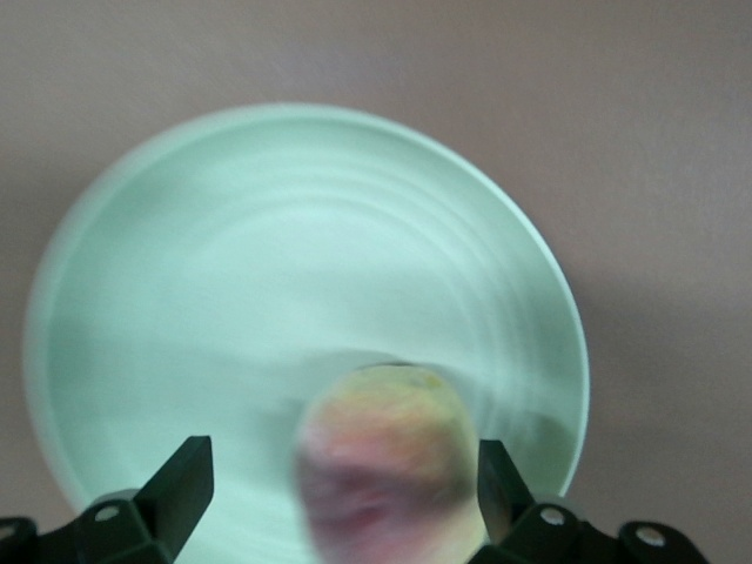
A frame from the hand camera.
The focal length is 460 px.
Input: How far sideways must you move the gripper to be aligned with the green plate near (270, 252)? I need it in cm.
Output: 3.5 left
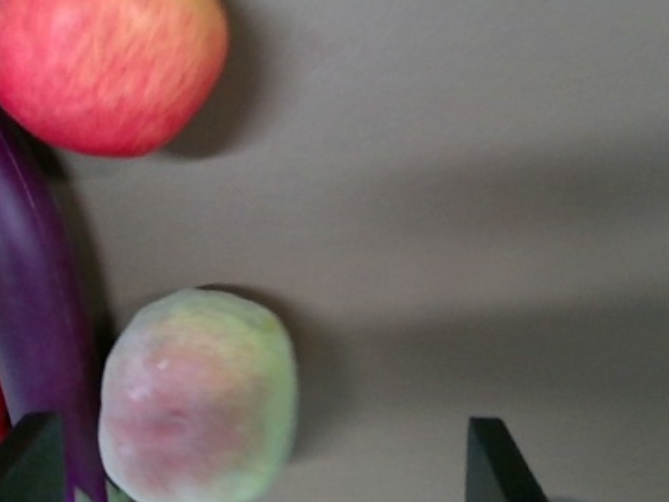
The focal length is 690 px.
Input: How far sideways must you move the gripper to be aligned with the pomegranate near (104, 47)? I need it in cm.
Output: 5.2 left
